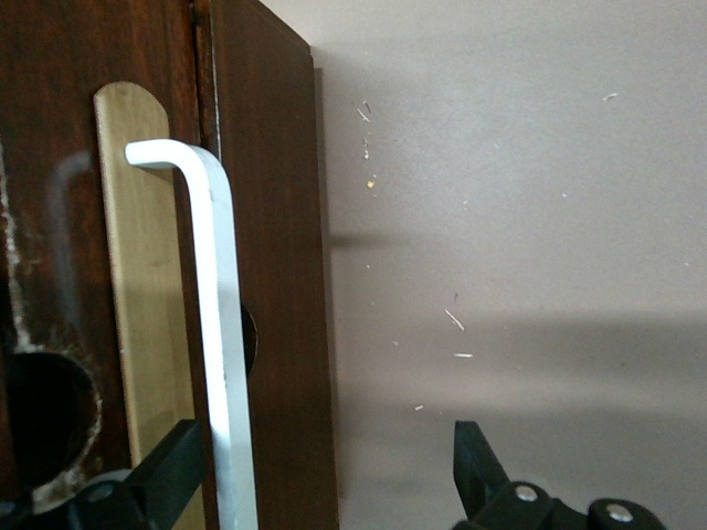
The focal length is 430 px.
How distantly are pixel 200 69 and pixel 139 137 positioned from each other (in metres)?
0.051

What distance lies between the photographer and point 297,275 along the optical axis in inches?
9.73

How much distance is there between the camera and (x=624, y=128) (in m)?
0.227

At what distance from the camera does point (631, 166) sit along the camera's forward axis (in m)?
0.227

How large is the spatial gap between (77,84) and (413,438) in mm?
261

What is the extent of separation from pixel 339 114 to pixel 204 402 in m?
0.196

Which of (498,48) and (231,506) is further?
(498,48)

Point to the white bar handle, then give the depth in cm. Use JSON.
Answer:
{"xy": [222, 332], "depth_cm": 13.6}

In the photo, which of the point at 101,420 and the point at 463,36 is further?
the point at 463,36

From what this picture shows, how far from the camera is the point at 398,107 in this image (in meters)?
0.266

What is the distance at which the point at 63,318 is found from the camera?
11.9cm

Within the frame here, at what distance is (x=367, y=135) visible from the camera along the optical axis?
0.274 m

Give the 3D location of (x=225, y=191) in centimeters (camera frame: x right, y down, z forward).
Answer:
(-4.3, -2.5, 13.9)

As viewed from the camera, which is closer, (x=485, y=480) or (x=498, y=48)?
(x=485, y=480)

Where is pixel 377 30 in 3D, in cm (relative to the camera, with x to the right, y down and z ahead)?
(1.3, -15.0, 26.6)

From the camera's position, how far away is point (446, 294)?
0.881 ft

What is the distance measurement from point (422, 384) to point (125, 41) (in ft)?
0.779

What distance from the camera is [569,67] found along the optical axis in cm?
23.2
